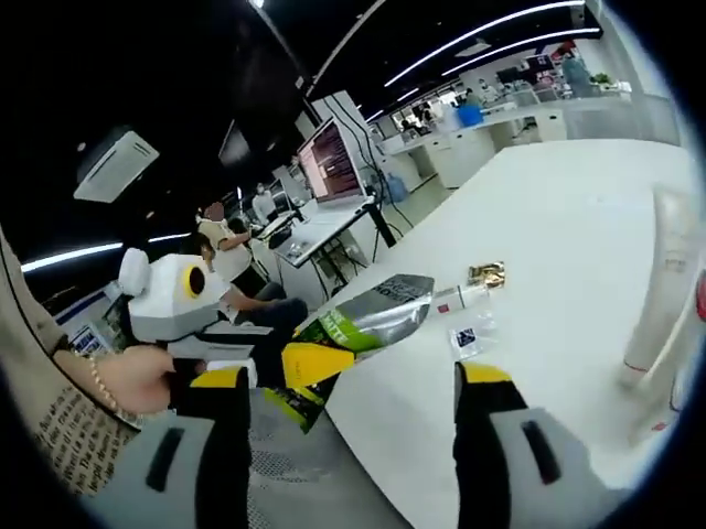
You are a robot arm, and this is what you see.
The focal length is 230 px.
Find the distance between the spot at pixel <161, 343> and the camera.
The spot at pixel <161, 343> sits about 0.124 meters away.
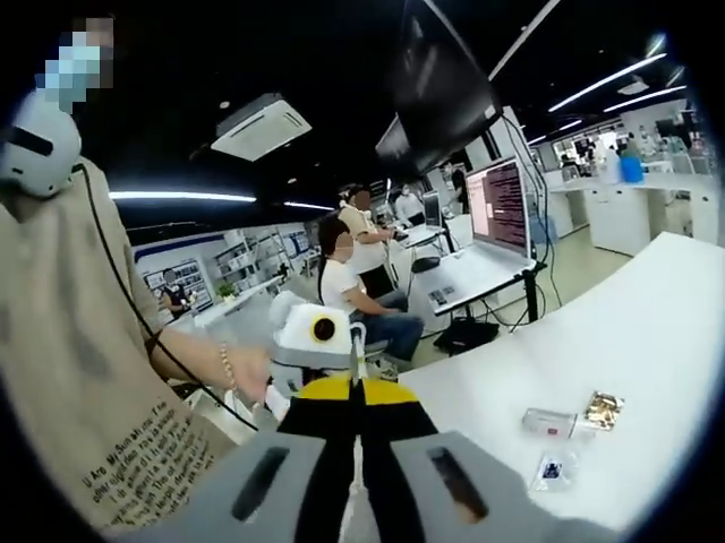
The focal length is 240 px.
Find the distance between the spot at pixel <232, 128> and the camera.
The spot at pixel <232, 128> sits about 1.893 meters away.
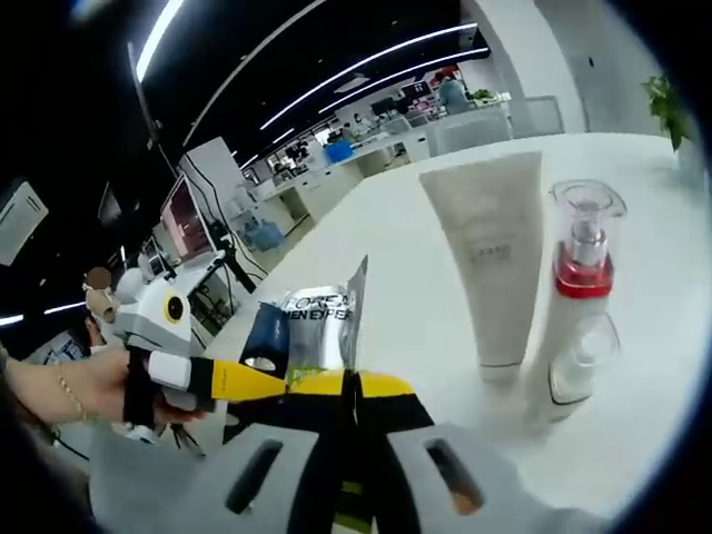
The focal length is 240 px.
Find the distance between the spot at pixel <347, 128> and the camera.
The spot at pixel <347, 128> sits about 4.803 meters away.
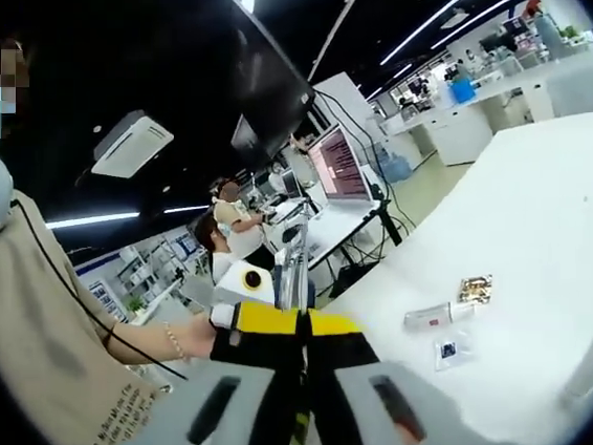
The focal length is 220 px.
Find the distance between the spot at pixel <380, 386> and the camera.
The spot at pixel <380, 386> sits about 0.048 meters away.
